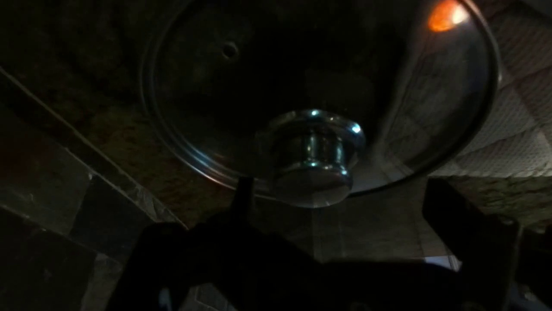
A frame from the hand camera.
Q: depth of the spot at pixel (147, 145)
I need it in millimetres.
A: Around 231 mm.
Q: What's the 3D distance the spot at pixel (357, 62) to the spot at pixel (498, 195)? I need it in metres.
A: Around 0.220 m.
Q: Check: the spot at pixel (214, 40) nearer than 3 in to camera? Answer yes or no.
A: No.
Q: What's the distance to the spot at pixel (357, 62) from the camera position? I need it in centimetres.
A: Around 16.3 cm.
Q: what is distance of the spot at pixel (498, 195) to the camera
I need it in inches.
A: Around 11.4 in.
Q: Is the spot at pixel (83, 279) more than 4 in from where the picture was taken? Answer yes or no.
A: Yes.
